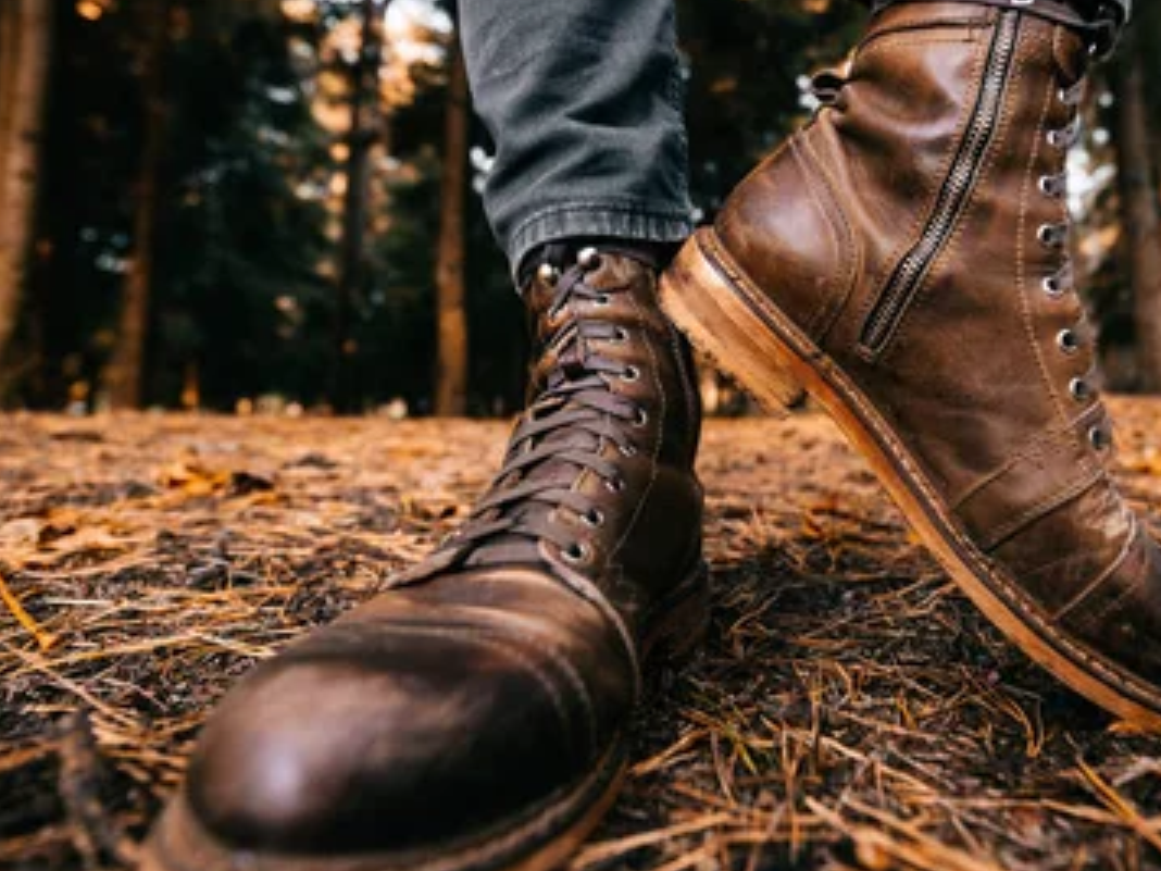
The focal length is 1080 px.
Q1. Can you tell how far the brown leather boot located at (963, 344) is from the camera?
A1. 0.438 m

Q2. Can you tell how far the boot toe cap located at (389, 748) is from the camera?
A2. 0.288 m

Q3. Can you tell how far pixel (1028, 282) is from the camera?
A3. 0.444 m

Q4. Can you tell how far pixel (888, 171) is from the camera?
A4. 0.443 m

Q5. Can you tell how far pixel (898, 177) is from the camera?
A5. 0.441 m

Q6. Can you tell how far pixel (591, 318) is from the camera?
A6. 0.462 m

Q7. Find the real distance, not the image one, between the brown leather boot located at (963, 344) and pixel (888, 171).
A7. 0.077 m

